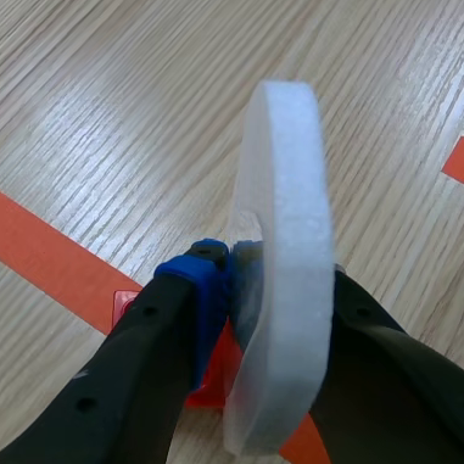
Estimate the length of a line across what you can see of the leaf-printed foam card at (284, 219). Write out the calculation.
True size ≈ 8.9 cm
Edges: (274, 452), (291, 82)
Size in the image = √((291 - 274)² + (452 - 82)²) = 370 px
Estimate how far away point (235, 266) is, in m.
0.15
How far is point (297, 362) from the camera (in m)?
0.09
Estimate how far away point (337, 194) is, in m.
0.17
